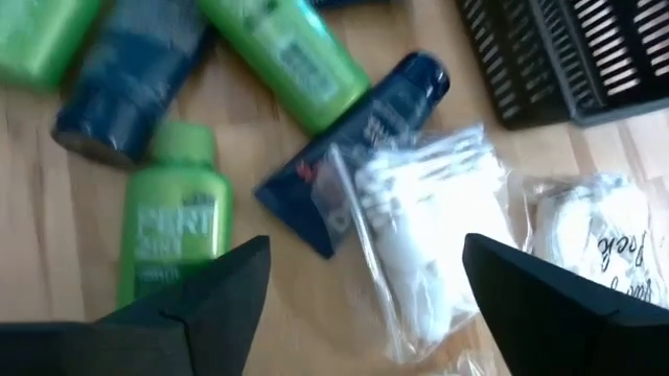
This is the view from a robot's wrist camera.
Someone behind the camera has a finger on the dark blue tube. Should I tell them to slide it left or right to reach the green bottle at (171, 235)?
left
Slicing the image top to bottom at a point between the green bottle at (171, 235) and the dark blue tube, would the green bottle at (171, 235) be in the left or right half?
left
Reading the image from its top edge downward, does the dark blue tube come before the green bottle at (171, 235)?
yes
